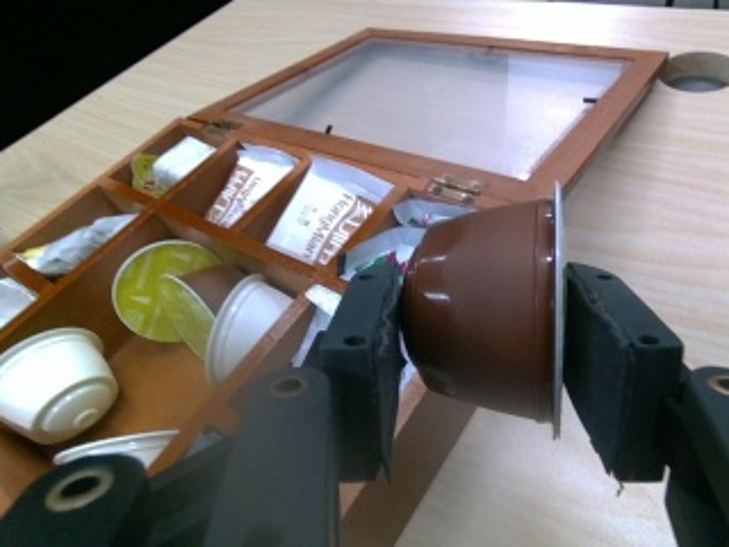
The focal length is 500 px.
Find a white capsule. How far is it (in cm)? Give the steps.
Location: (46, 379)
Opposite edges: (23, 341), (62, 441)
Apparent size = sqrt((62 - 23)^2 + (441 - 341)^2) = 107 px
Actual size: about 4.8 cm
Distance from the camera = focal length * actual size / apparent size = 500 * 4.8 / 107 = 22.4 cm
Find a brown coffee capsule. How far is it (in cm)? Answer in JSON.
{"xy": [481, 311], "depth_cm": 9.2}
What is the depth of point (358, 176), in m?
0.24
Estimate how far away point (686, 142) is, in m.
0.28
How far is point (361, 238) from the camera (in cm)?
21.3
